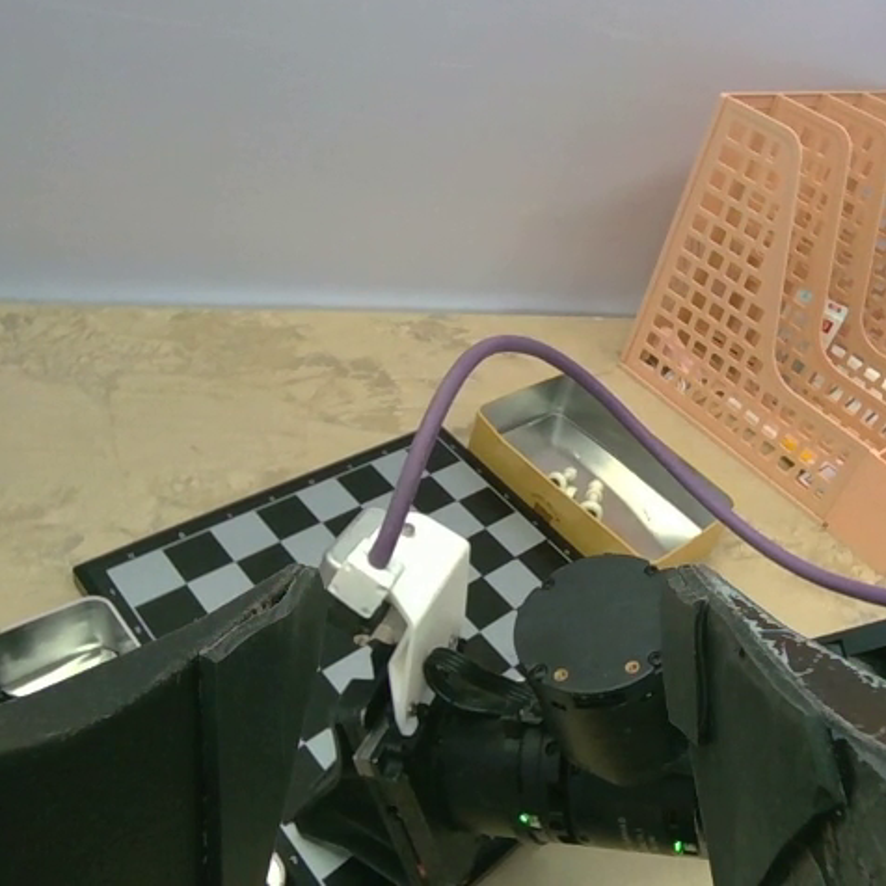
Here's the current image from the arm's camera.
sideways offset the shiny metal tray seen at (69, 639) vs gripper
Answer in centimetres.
left 24.9

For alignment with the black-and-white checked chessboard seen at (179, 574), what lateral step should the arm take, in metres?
left 0.212

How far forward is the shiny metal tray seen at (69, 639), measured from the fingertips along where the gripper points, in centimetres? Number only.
13.2

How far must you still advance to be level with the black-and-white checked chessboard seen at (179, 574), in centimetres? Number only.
18.6

